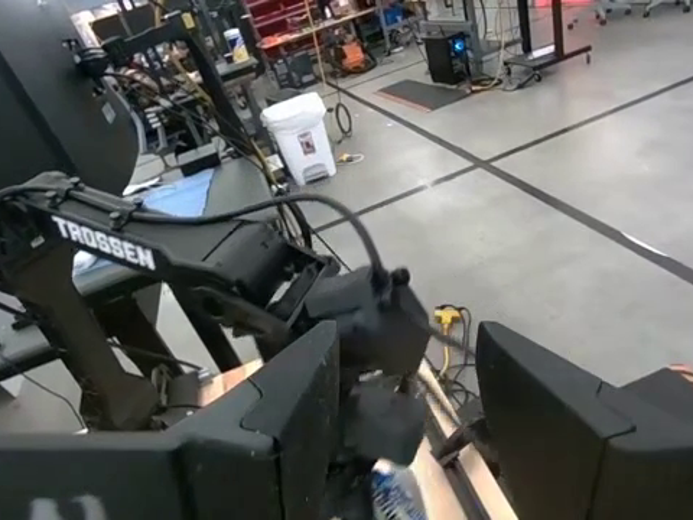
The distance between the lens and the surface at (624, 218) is 214 centimetres.
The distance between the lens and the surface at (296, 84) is 503 centimetres.
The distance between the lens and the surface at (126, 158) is 102 centimetres.
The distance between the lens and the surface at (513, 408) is 6 centimetres.
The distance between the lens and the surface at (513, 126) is 332 centimetres.
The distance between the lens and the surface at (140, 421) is 61 centimetres.
